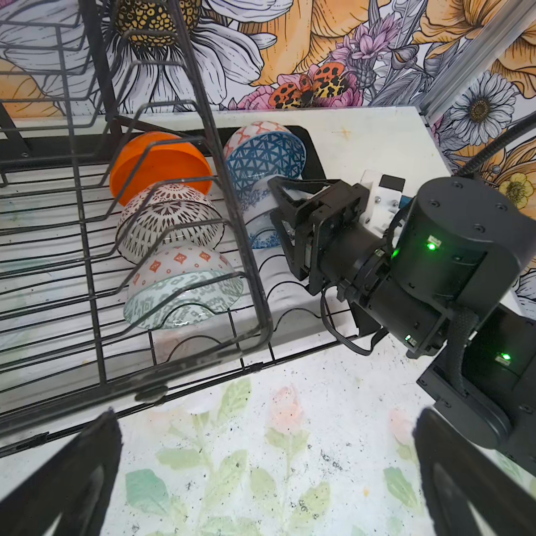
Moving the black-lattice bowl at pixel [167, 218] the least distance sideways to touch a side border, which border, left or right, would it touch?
left

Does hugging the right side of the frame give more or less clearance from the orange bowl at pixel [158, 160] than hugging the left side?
more

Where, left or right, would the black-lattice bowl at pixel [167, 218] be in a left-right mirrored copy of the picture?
right

